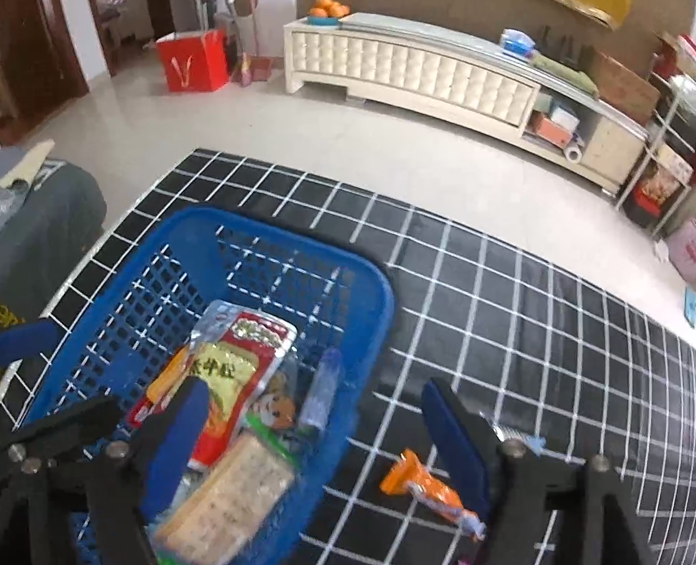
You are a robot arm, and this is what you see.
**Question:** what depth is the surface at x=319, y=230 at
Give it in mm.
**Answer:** Roughly 387 millimeters.

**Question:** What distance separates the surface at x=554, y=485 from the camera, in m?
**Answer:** Roughly 0.060 meters.

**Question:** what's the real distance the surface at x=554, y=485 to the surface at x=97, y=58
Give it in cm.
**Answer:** Roughly 327.3 centimeters.

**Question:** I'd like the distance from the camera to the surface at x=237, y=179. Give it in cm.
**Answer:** Roughly 43.3 centimeters.

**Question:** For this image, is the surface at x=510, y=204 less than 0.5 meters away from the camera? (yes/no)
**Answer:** No.

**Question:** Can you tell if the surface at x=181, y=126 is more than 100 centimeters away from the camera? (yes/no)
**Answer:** Yes.

